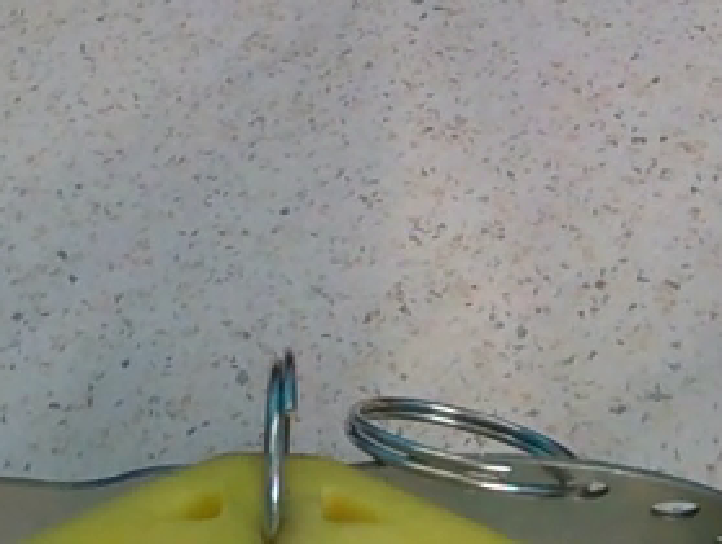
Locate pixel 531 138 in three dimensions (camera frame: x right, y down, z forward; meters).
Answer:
(0.058, -0.046, 0.352)

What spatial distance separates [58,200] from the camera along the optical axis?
36.1 cm

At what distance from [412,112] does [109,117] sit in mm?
117

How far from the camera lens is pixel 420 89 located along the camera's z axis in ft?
1.215

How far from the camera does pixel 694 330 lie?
308 mm

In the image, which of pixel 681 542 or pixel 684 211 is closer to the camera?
pixel 681 542

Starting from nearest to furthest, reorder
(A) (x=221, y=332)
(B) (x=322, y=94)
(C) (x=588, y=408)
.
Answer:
(C) (x=588, y=408), (A) (x=221, y=332), (B) (x=322, y=94)

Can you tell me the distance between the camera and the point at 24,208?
0.362 meters

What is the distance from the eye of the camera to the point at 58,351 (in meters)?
0.328

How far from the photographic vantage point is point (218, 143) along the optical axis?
36.7cm

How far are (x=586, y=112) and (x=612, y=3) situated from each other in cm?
5.5

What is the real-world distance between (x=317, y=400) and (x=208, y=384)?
3.5 centimetres

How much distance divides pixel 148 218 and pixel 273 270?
0.170 ft

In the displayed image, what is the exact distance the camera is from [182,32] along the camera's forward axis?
15.83 inches

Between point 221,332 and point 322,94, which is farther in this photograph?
point 322,94

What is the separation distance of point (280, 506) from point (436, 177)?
273 mm

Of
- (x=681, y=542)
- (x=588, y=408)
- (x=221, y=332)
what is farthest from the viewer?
(x=221, y=332)

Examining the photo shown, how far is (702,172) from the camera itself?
0.337m

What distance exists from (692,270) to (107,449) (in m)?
0.185

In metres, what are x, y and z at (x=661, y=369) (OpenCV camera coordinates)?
(0.085, 0.027, 0.303)

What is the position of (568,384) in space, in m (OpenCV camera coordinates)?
(0.059, 0.031, 0.304)

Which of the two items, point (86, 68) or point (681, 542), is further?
point (86, 68)

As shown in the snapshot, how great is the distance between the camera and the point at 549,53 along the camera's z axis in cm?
37.2
